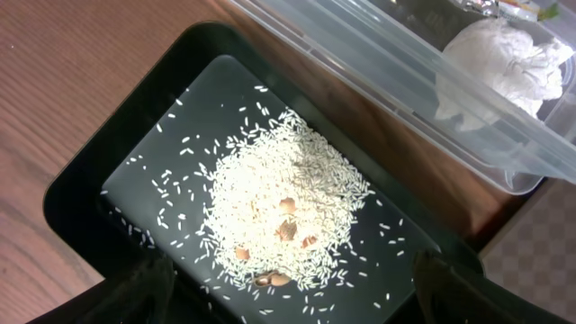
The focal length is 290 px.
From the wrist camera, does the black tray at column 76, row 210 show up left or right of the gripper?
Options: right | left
left

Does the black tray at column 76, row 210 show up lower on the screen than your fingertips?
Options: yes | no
no

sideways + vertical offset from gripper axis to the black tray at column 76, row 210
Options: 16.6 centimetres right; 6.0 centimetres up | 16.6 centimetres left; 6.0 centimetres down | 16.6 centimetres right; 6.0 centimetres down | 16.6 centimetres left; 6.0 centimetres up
16.6 centimetres left; 6.0 centimetres down

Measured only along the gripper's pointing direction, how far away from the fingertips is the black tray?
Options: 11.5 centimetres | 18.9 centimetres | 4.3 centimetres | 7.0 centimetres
11.5 centimetres

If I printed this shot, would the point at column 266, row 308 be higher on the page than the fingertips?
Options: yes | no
no

